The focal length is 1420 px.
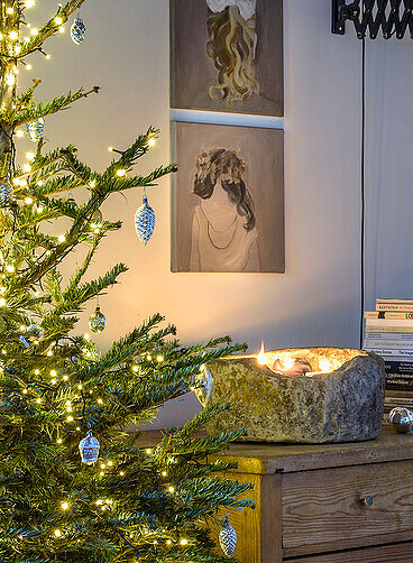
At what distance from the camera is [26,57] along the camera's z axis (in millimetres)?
3661

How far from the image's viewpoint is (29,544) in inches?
103

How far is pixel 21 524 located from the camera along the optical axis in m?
2.61

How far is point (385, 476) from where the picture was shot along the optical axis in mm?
3437

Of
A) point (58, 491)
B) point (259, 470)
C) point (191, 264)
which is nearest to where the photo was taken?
point (58, 491)

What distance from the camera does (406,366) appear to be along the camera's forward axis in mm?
3839

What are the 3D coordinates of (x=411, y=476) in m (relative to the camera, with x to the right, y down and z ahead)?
(0.51, 0.48, 3.49)

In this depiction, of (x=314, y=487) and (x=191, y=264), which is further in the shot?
(x=191, y=264)

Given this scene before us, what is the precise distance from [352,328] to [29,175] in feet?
5.65

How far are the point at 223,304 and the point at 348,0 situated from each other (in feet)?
3.45

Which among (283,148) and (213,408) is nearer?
(213,408)

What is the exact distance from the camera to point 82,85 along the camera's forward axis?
3.71m

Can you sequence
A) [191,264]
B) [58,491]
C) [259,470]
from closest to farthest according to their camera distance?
[58,491]
[259,470]
[191,264]

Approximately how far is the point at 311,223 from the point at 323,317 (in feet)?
0.93

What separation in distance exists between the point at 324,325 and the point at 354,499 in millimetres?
944

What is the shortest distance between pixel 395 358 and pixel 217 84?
0.91 metres

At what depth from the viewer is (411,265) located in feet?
14.8

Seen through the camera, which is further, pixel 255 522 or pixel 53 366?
pixel 255 522

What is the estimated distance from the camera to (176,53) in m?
3.87

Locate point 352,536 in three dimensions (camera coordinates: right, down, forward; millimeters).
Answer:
(350, 612, 3365)

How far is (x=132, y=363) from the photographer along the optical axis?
2844 mm

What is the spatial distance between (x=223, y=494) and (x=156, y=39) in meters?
1.50

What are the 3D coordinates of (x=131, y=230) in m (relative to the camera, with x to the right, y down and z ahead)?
(-0.20, -0.13, 3.78)
